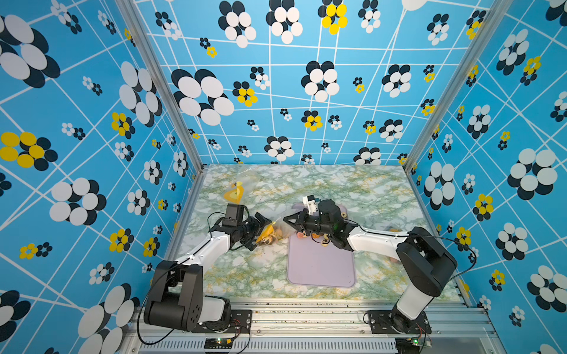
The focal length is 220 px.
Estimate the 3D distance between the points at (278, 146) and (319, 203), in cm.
56.0
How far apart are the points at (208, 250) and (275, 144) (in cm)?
73.6
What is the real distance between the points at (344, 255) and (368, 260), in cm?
9.8
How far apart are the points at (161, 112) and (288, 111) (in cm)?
54.5
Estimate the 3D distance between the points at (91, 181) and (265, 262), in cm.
62.3
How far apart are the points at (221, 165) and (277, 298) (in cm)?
77.2
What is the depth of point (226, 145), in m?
1.164
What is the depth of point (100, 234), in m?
0.630
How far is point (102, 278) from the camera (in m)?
0.639
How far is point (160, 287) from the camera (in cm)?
43.5
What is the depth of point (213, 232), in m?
0.634
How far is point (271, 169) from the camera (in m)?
1.222
